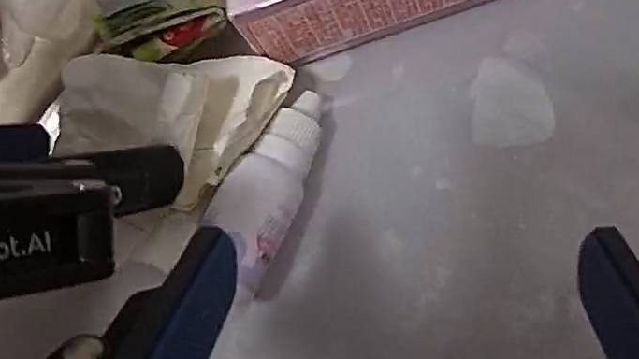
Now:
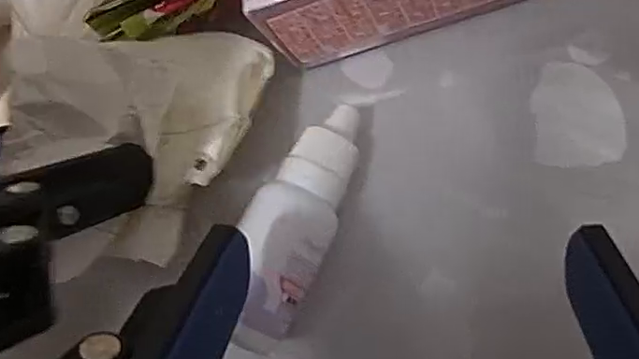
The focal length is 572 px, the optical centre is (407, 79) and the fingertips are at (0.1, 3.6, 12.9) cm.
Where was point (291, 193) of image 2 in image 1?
[263, 163]
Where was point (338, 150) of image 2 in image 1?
[304, 128]
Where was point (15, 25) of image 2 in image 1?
[7, 23]
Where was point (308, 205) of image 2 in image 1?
[278, 174]
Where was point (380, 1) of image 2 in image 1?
[346, 7]
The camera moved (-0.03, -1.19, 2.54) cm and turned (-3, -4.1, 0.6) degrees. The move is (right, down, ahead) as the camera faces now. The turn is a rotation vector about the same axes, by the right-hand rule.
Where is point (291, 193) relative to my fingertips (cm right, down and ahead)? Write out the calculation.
In image 1: (263, 163)
Lens distortion: small
Without the rotation = (263, 163) rotated by (3, 4.1, -0.6) degrees = (307, 133)
Shift in y = 133 - 193 = -60 px
Pixels from centre = 133 - 79 = 54 px
Depth = (focal length * move down - pixels from centre * move ahead) / shift = (572 * (-1.19) - 54 * 2.54) / (-60) = (-680.68 - 137.16) / (-60) = -817.84 / (-60) = 13.6 cm
Right of the camera = (x - centre x) * depth / focal length = (291 - 407) * 13.6 / 572 = -2.8 cm
Down from the camera = (y - centre y) * depth / focal length = (193 - 79) * 13.6 / 572 = 2.7 cm
From the fingertips = (right, down, depth) - fingertips = (-2.8, 2.7, 13.6) - (0.1, 3.6, 12.9) = (-2.9, -0.9, 0.7) cm
If I closed now, would that point be between the fingertips? maybe
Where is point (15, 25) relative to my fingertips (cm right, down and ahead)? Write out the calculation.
In image 1: (7, 23)
Lens distortion: too large to triangulate
Depth by eye: about 21.8 cm
Right of the camera: about -18.1 cm
Down from the camera: about -2.5 cm
From the fingertips = (right, down, depth) - fingertips = (-18.1, -2.5, 21.8) - (0.1, 3.6, 12.9) = (-18.2, -6.1, 8.9) cm
If I closed now, would that point be between the fingertips? no
